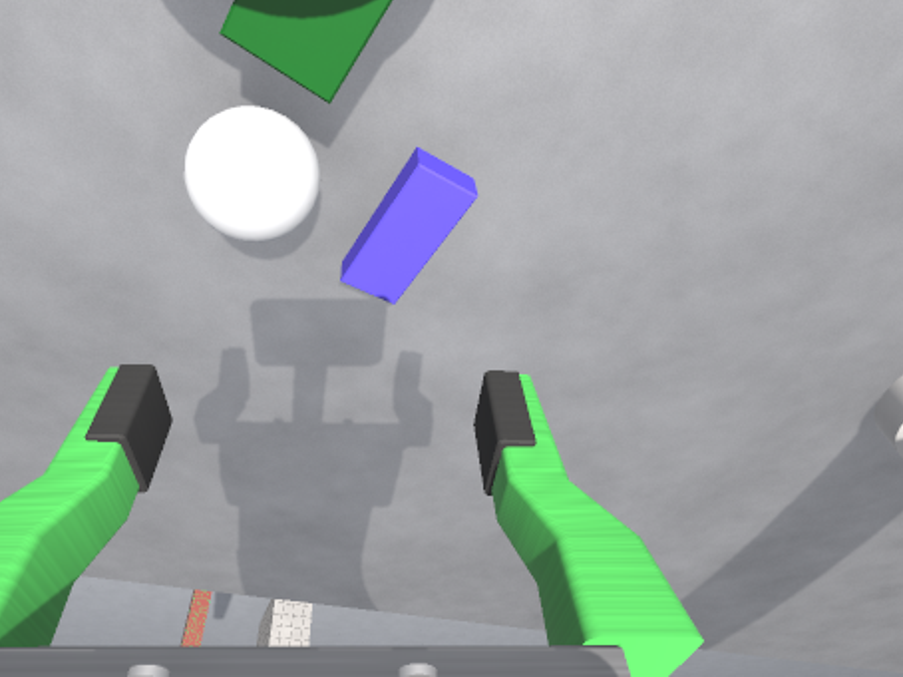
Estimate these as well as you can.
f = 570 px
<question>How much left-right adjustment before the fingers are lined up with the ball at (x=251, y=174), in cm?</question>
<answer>left by 2.4</answer>
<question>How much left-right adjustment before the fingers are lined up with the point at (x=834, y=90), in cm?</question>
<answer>right by 16.6</answer>
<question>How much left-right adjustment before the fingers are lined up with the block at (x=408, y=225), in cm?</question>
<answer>right by 2.3</answer>
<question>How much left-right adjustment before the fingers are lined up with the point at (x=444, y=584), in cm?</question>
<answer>right by 5.7</answer>
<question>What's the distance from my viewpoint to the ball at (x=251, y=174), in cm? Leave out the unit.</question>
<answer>16.4</answer>
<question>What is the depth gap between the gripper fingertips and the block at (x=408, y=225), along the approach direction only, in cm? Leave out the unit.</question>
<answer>9.4</answer>
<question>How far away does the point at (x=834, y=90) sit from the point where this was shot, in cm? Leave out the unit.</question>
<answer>19.1</answer>
